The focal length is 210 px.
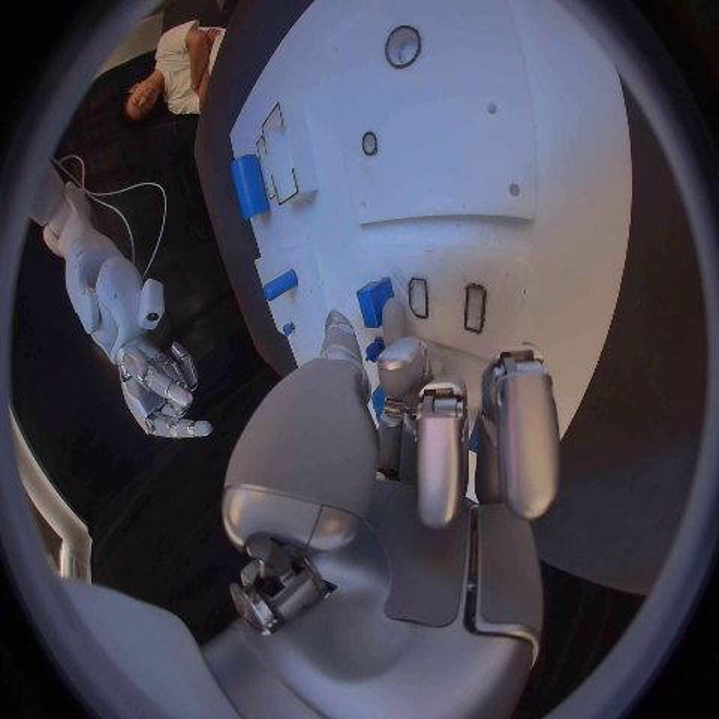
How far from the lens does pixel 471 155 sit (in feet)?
0.230

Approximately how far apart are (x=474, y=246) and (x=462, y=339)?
0.155ft

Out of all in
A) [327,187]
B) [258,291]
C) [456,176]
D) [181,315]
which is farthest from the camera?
[181,315]

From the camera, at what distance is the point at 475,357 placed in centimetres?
12.6

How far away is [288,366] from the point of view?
426 mm

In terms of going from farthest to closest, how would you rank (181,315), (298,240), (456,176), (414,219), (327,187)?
(181,315)
(298,240)
(327,187)
(414,219)
(456,176)

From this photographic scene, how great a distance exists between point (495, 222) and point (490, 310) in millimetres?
39

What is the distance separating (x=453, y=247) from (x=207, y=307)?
100.6 centimetres

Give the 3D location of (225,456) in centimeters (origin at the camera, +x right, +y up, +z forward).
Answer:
(-54.3, -30.3, 66.0)

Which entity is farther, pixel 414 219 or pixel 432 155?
pixel 414 219

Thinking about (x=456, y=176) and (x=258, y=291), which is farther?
(x=258, y=291)

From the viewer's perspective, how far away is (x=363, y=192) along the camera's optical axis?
0.388 ft

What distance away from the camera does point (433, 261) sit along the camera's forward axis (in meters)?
0.112

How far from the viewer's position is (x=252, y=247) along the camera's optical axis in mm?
295

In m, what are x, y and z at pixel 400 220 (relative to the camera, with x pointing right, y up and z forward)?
(0.024, 0.072, 0.119)

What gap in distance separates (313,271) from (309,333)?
2.91 inches

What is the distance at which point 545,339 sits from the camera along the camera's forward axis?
8.9 centimetres

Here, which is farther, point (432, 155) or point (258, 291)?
point (258, 291)

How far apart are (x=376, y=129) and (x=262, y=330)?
438 mm

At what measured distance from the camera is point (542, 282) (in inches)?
3.12

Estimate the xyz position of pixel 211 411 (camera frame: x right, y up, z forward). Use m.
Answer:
(-0.742, -0.201, 0.825)

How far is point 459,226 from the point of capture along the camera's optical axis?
0.321ft

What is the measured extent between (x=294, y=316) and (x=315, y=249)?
0.093 meters
